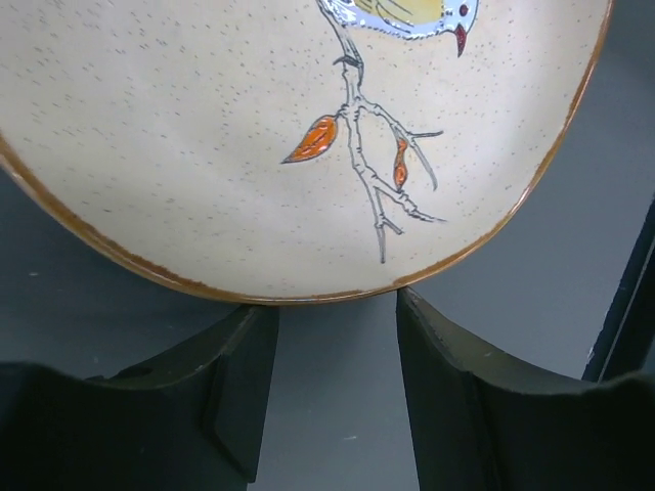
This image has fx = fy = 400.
Please tell me the depth of the spot at x=290, y=226 as seen from the camera. Round it.
Answer: about 13 centimetres
From where this photo was taken, how far away is the spot at x=346, y=276? Round it.
Answer: about 13 centimetres
How far does the spot at x=85, y=72 lie from the point of view of this shot? Round it.
Answer: about 11 centimetres
